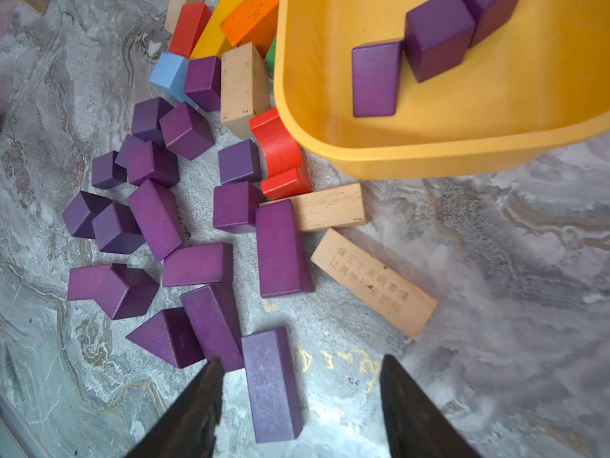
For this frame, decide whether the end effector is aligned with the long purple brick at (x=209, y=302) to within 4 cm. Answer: no
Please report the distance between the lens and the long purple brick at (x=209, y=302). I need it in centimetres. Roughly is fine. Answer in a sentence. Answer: The long purple brick at (x=209, y=302) has a depth from the camera of 19 cm.
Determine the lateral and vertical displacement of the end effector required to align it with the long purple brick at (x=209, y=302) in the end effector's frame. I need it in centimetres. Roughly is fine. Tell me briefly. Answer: Move 6 cm left and 4 cm down.
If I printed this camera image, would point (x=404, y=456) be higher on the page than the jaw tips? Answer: No.
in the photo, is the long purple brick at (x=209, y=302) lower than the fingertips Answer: No.
